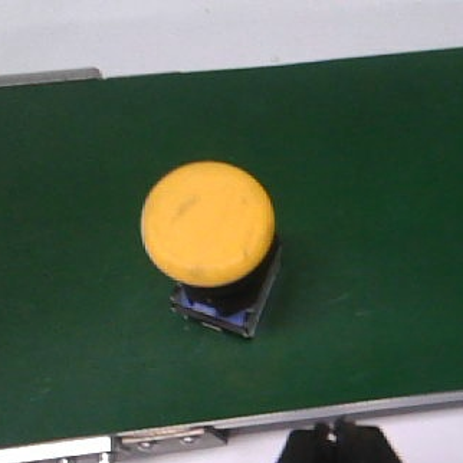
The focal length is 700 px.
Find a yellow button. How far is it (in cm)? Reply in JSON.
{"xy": [209, 216], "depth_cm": 21.7}
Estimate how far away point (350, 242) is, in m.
0.283
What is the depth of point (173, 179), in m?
0.220
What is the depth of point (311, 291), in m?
0.277
